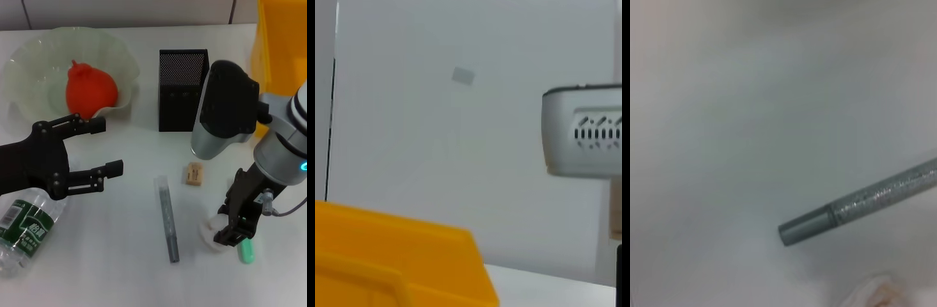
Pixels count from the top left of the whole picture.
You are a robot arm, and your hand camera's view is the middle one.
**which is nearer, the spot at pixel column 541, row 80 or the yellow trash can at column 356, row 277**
The yellow trash can at column 356, row 277.

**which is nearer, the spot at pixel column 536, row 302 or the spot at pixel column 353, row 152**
The spot at pixel column 536, row 302.

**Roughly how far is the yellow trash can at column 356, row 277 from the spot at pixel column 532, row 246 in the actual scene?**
448 mm.

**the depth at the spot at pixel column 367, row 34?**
850 mm.

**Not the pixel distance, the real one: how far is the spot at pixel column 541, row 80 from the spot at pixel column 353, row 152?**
296 mm.

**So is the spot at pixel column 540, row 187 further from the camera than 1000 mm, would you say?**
No.

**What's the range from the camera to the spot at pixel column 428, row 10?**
831 mm.

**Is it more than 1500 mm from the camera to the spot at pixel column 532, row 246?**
No.

